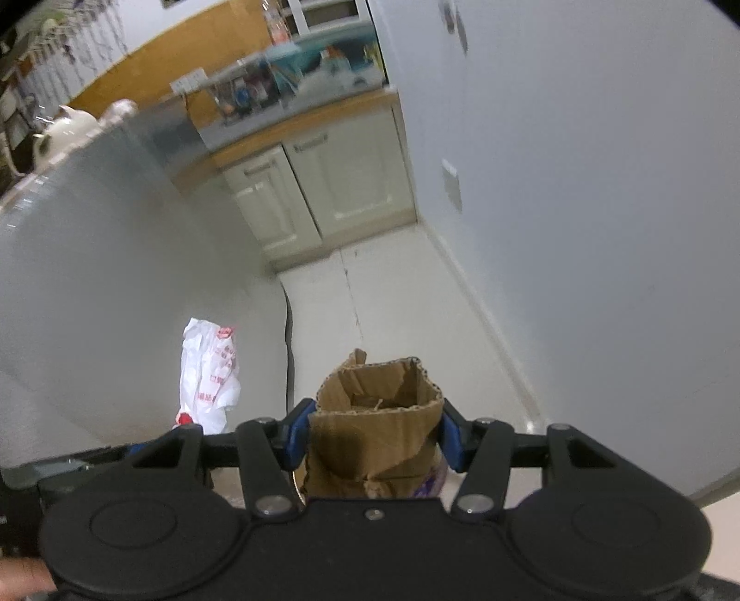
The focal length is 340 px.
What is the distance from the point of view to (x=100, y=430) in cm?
26.6

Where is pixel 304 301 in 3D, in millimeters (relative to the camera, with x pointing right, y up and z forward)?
(-234, 63, 1088)

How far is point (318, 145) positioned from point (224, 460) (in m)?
1.010

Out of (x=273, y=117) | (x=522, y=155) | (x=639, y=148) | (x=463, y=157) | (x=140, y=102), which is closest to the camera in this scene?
(x=639, y=148)

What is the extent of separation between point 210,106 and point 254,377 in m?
1.216

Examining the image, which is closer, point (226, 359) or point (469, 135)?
point (226, 359)

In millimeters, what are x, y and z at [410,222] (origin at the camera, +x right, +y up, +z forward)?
(120, 358, 1206)

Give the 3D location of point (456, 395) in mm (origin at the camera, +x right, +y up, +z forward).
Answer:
(179, -170, 760)

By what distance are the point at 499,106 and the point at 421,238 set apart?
2.539 ft

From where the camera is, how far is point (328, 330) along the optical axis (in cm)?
98.2

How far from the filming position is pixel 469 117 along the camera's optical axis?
0.492 m

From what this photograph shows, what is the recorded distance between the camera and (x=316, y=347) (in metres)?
0.950

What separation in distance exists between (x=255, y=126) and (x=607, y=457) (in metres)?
1.056

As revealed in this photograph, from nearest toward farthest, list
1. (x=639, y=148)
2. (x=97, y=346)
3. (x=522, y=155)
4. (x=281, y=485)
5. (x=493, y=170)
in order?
(x=281, y=485)
(x=639, y=148)
(x=97, y=346)
(x=522, y=155)
(x=493, y=170)

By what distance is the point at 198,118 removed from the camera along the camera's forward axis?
3.736ft

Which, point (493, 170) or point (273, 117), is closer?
point (493, 170)

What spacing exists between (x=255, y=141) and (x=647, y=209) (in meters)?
0.955

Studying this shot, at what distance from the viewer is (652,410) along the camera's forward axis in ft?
0.897

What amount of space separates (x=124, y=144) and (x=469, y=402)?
0.866 m

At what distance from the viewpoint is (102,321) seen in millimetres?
317

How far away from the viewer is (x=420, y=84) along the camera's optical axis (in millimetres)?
630

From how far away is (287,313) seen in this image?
106.1cm

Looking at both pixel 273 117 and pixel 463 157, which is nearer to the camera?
pixel 463 157
